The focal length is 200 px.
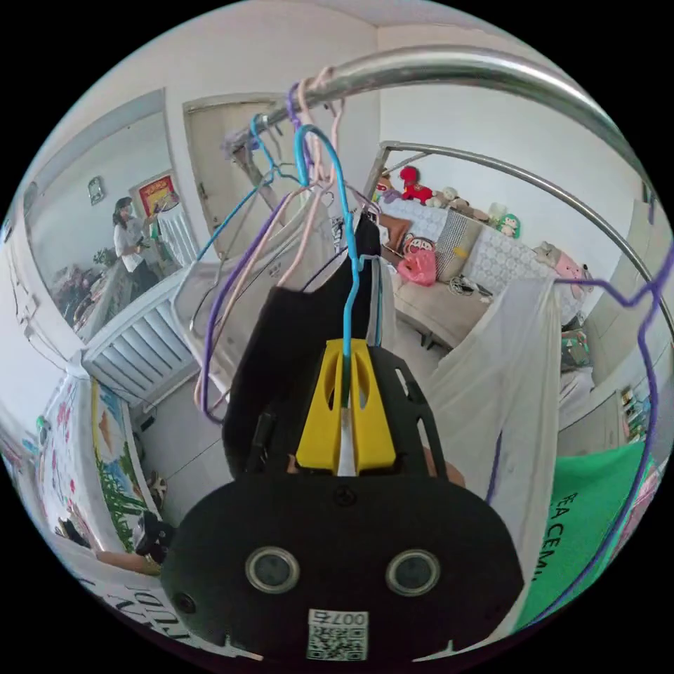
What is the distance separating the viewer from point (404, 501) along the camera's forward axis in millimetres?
42

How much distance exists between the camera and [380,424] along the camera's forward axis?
0.069 m

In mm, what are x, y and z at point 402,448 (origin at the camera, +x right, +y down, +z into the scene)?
(22, 36, 61)

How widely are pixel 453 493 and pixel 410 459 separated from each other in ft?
0.062

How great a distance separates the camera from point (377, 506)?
41 mm

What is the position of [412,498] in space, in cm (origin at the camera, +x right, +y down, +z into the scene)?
(2.0, 4.2, 4.2)

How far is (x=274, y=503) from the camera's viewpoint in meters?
0.042

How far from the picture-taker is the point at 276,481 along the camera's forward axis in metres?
0.047

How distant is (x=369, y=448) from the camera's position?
62 mm

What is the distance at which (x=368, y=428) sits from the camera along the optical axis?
0.224 feet

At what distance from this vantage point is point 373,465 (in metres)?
0.058

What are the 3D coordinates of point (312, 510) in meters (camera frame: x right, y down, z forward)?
(-0.007, 0.043, 0.041)

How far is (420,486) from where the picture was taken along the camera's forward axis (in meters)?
0.045
